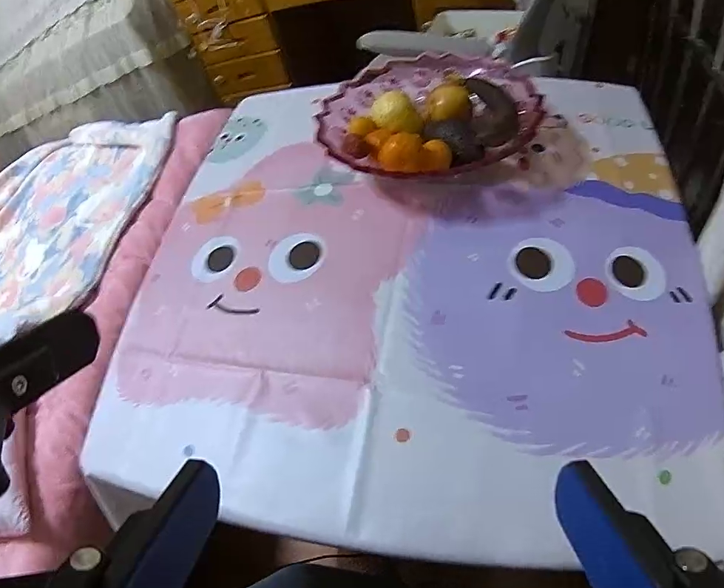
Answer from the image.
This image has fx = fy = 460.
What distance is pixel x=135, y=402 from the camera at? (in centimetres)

~45.5 centimetres

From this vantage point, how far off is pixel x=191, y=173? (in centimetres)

~90.4 centimetres

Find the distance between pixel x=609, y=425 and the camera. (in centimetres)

~33.1 centimetres

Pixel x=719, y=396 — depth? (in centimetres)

~31.2 centimetres

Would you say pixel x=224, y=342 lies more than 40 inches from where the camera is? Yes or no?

No

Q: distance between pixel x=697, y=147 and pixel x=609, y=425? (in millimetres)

~600 millimetres

